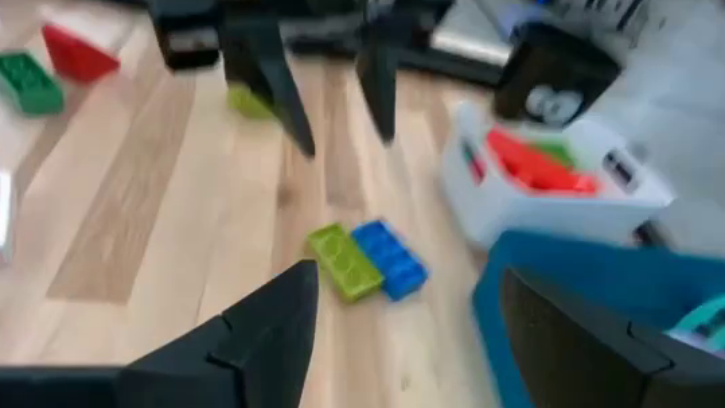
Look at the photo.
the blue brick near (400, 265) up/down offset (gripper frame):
10.7 centimetres down
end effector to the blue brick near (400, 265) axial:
20.4 centimetres
